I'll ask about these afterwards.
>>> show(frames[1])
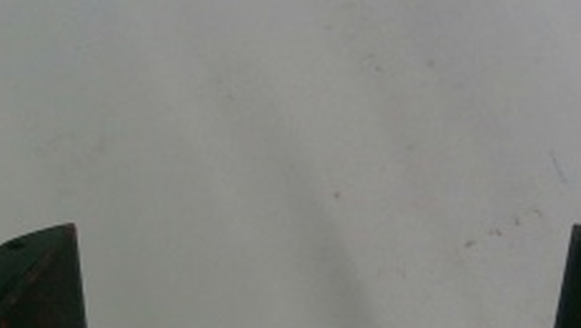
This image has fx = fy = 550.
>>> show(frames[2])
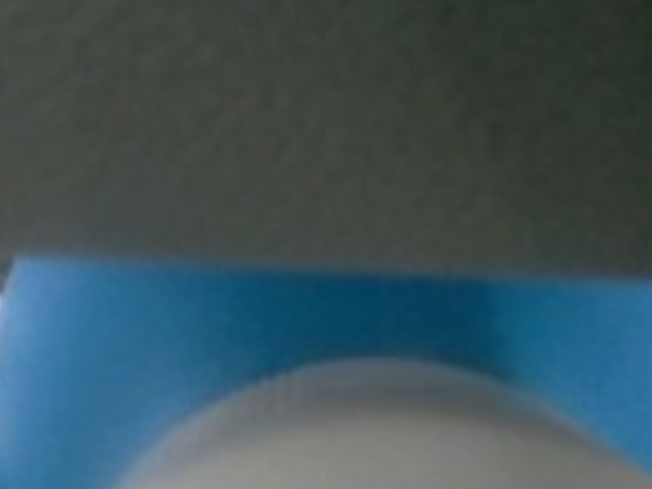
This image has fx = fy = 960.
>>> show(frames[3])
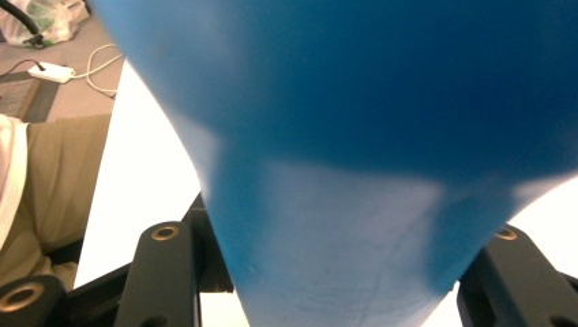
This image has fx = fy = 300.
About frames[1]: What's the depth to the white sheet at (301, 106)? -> 0.222 m
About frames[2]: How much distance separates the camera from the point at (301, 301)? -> 0.072 m
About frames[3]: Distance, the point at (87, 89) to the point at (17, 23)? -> 0.603 m
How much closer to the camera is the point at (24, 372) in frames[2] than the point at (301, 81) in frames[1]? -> 0.147 m
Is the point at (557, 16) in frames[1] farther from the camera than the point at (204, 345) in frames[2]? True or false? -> True
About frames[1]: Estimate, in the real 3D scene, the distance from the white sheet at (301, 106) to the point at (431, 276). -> 0.086 m
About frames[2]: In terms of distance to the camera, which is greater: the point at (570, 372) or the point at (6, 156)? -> The point at (570, 372)
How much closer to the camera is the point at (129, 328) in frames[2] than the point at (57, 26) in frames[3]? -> 1.489 m
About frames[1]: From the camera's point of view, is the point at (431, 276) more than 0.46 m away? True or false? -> False
